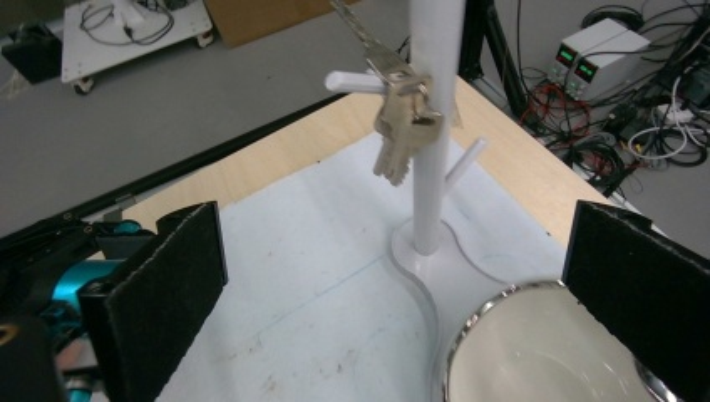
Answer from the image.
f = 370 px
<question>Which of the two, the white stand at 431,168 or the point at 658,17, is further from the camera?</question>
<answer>the point at 658,17</answer>
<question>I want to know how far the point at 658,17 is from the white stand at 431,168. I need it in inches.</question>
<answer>71.5 in</answer>
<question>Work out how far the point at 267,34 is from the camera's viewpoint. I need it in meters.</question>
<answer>1.703 m</answer>
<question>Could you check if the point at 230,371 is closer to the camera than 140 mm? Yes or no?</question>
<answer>no</answer>
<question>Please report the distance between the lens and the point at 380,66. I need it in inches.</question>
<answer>6.0 in</answer>
